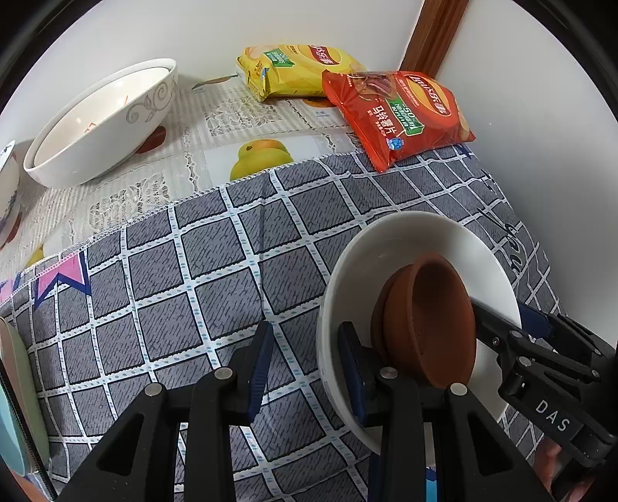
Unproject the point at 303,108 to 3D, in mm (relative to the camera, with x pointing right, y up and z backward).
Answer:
(-2, 182, -226)

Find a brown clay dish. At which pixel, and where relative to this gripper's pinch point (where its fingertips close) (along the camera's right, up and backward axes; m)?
(428, 320), offset (0.066, 0.007, 0.018)

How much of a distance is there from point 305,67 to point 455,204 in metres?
0.219

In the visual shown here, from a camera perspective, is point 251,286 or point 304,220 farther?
point 304,220

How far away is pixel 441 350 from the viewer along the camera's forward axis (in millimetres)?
103

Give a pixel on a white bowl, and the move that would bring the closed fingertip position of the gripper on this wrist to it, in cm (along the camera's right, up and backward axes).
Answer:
(417, 224), offset (5.8, 5.8, 2.0)

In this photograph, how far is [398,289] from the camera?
8.9 cm

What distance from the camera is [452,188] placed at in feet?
0.678

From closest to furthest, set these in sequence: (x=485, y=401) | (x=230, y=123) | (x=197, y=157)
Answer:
(x=485, y=401) → (x=197, y=157) → (x=230, y=123)

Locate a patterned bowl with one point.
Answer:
(7,193)

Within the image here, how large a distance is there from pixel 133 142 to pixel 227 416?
214 millimetres

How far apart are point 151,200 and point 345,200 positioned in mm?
148

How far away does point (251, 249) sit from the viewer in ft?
0.478

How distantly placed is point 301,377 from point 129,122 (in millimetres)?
221

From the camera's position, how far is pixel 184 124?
195 mm

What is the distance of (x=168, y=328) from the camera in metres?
0.122

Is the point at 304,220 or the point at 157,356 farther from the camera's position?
the point at 304,220

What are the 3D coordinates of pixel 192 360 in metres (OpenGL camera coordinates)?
(-0.064, -0.052, -0.118)

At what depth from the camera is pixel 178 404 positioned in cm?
6.1

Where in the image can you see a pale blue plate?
[10, 438]

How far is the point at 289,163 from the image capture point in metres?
0.177
